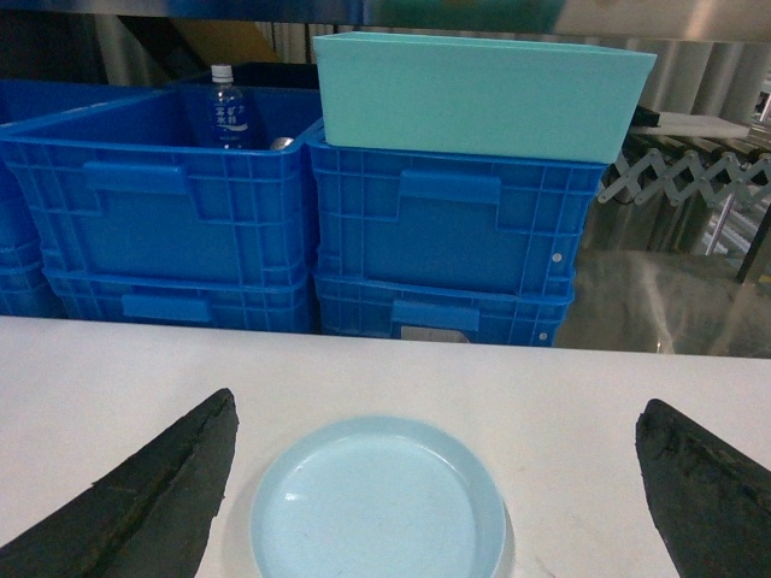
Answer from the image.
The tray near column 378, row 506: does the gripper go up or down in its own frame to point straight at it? down
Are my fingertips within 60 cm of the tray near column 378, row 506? yes
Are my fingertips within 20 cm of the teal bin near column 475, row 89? no
